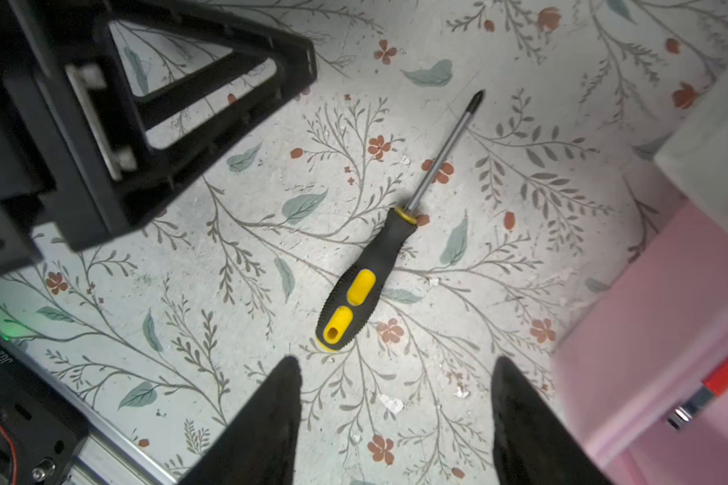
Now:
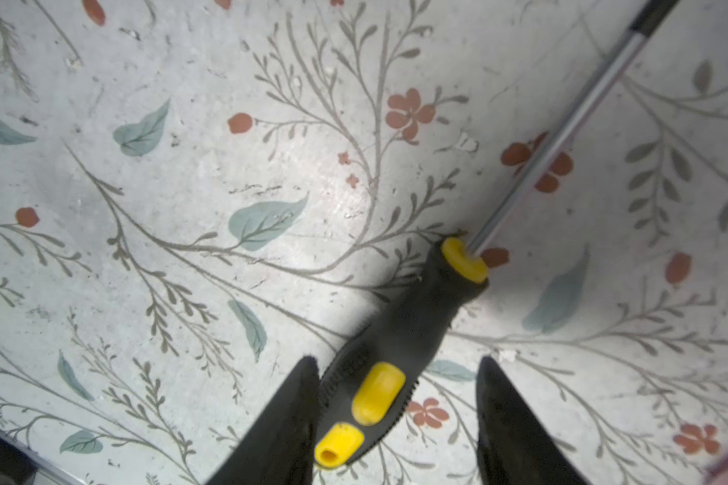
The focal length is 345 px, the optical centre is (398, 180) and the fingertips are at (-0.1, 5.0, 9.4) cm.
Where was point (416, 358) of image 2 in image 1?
[383, 265]
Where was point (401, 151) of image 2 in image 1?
[375, 165]
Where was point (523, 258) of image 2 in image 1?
[436, 219]
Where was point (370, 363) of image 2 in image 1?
[357, 271]
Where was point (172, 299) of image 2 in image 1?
[238, 261]
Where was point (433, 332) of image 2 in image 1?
[391, 249]
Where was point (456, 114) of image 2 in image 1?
[400, 147]
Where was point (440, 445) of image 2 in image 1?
[399, 357]
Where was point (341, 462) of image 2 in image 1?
[338, 339]
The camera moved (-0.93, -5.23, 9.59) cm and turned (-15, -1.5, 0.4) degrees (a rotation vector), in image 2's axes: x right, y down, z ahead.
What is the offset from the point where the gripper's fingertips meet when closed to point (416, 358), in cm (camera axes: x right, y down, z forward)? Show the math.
Match in image 1: (383, 265)
Lens distortion: small
With the camera's turn undone = (383, 265) rotated by (15, 1.5, -0.4) degrees = (393, 173)
Parallax in y = 173 - 358 = -185 px
Pixels from centre = 173 - 180 = -7 px
Depth = (focal length × move down - pixels from centre × move ahead) / parallax = (345 × (-5.23) - (-7) × 9.59) / (-185) = (-1804.35 - (-67.13)) / (-185) = -1737.22 / (-185) = 9.4 cm
Right of the camera ≈ 0.5 cm
Down from the camera ≈ 4.5 cm
From the fingertips = (right, down, depth) - fingertips = (0.5, 4.5, 9.4) - (-0.1, 5.0, 9.4) = (0.6, -0.5, 0.0) cm
Would closing now pinch that exact spot? yes
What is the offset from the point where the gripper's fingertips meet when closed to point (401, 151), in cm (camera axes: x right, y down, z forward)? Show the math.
Match in image 1: (375, 165)
Lens distortion: small
With the camera's turn undone = (375, 165) rotated by (15, 1.5, -0.4) degrees = (383, 72)
Parallax in y = 72 - 151 = -79 px
Pixels from centre = 72 - 180 = -108 px
Depth = (focal length × move down - pixels from centre × move ahead) / parallax = (345 × (-5.23) - (-108) × 9.59) / (-79) = (-1804.35 - (-1035.72)) / (-79) = -768.63 / (-79) = 9.7 cm
Right of the camera = (x - centre x) × depth / focal length = (401 - 398) × 9.7 / 345 = 0.1 cm
Down from the camera = (y - centre y) × depth / focal length = (151 - 180) × 9.7 / 345 = -0.8 cm
From the fingertips = (right, down, depth) - fingertips = (0.1, -0.8, 9.7) - (-0.1, 5.0, 9.4) = (0.2, -5.8, 0.3) cm
Would closing now pinch that exact spot? no
